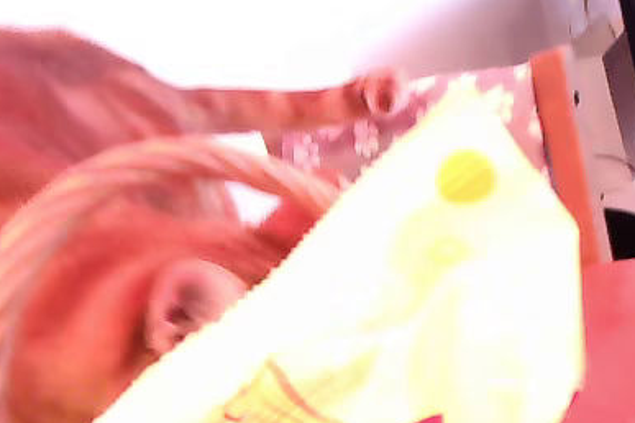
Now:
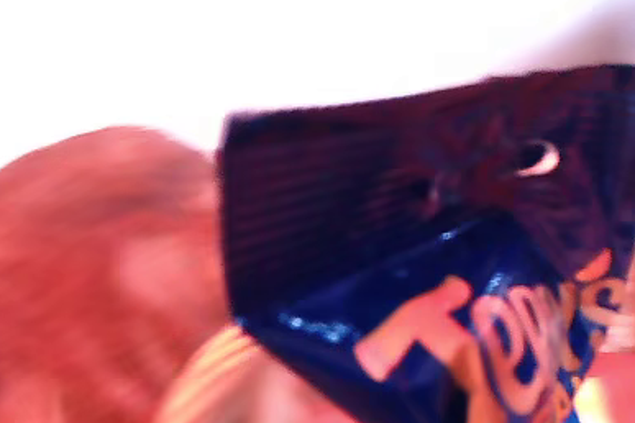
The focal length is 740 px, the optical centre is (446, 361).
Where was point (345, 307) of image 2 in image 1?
moved
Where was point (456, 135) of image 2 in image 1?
moved
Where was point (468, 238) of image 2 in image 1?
moved
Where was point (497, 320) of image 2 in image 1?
moved
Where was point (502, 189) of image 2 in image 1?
moved
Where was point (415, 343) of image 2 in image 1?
moved
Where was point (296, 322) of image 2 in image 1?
moved
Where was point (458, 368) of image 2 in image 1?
moved
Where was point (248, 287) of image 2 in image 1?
moved
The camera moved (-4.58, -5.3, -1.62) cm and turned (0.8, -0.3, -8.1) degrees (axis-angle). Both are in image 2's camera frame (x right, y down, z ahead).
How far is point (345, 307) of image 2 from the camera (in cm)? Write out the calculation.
Same point in image 1: it moved, so can't triangulate
Depth ≈ 9.0 cm
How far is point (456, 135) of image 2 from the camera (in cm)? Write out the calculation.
Same point in image 1: it moved, so can't triangulate
Depth ≈ 9.0 cm
